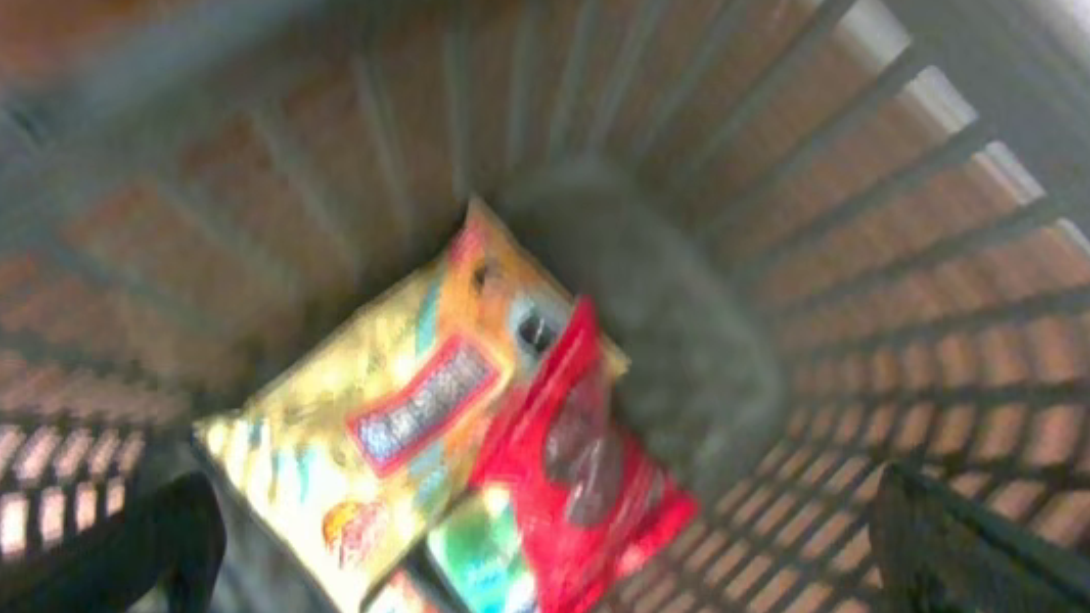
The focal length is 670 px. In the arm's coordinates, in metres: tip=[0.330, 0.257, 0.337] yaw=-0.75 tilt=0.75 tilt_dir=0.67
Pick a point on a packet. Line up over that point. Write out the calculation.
Packet: pixel (475, 542)
Spot straight below the gripper: (475, 474)
Offset right in the image ≈ 0.002 m
Offset up in the image ≈ -0.035 m
Image right, in the arm's axes = (cos(yaw), sin(yaw)) = (cos(-0.75), sin(-0.75)) = (0.732, -0.682)
Image up, in the arm's axes = (-sin(yaw), cos(yaw)) = (0.682, 0.732)
Move = offset right × image right + offset up × image up = 0.002 × (0.732, -0.682) + (-0.035) × (0.682, 0.732) = (-0.022, -0.027) m
New position = tip + move = (0.330, 0.257) + (-0.022, -0.027) = (0.308, 0.230) m
Distance to move = √((-0.022)² + (-0.027)²) = 0.035 m
Lined up before moving (within 0.02 m)? 0.035 ≥ 0.02, so no
